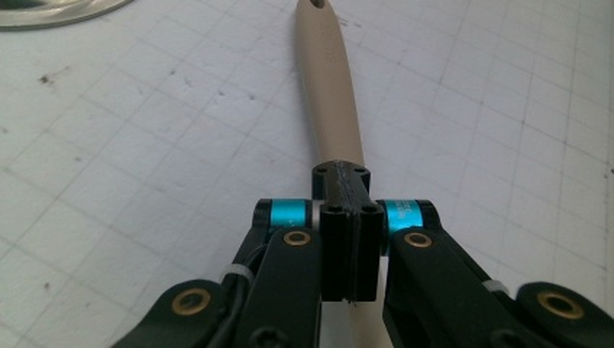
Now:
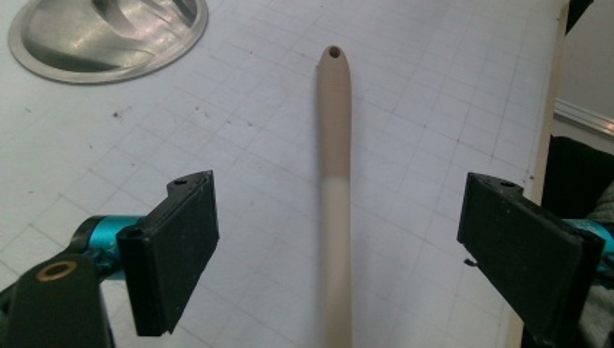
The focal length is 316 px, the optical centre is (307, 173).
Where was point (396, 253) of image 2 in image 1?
hidden
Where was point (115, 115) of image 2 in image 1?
[43, 79]
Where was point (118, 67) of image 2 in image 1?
[43, 4]
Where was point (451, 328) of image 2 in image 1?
out of view
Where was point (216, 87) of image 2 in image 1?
[199, 41]
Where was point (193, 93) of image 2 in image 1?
[165, 49]
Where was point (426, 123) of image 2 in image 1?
[483, 99]
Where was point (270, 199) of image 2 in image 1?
hidden
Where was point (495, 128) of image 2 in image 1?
[564, 106]
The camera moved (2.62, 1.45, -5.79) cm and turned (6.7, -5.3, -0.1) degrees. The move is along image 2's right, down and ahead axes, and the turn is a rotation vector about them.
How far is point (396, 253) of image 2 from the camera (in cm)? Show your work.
In image 1: hidden, so can't triangulate
Depth by eye ~ 17.1 cm
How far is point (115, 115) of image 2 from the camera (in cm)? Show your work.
In image 1: (43, 79)
Lens distortion: small
Corrected for the turn = (43, 79) rotated by (-6.7, 5.3, 0.1) degrees = (95, 123)
Shift in x = 95 - 115 = -20 px
Pixels from centre = 95 - 307 = -212 px
Depth = (focal length * move right - pixels from centre * move ahead) / shift = (316 * 2.62 - (-212) * (-5.79)) / (-20) = (827.92 - 1227.48) / (-20) = -399.56 / (-20) = 20.0 cm
